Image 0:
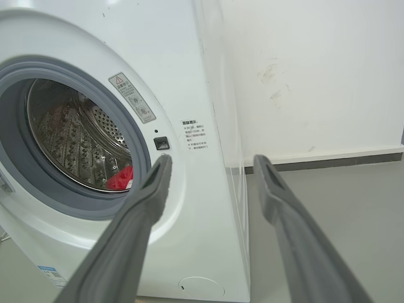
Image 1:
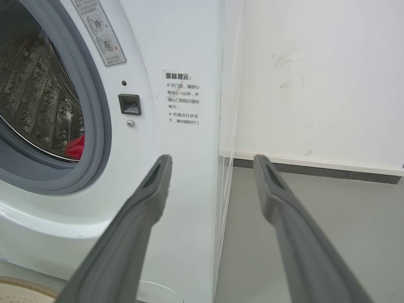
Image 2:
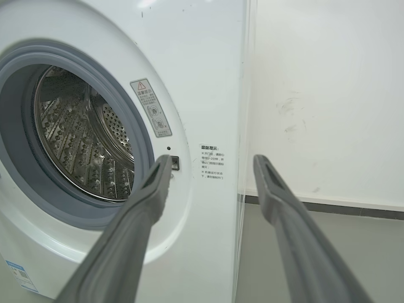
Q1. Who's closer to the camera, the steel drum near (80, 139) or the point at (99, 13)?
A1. point at (99, 13)

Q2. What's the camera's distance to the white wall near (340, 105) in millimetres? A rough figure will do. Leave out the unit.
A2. 736

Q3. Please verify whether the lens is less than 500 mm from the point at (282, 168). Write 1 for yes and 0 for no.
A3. 0

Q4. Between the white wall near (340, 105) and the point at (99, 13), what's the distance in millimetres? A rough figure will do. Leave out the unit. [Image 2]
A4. 805

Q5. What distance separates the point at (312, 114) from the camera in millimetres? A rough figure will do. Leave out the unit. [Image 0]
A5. 843

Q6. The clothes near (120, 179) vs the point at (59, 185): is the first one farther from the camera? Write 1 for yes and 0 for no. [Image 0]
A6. 1

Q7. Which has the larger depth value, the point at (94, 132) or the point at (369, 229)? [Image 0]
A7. point at (94, 132)

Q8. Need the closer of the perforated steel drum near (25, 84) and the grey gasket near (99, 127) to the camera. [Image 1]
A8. grey gasket

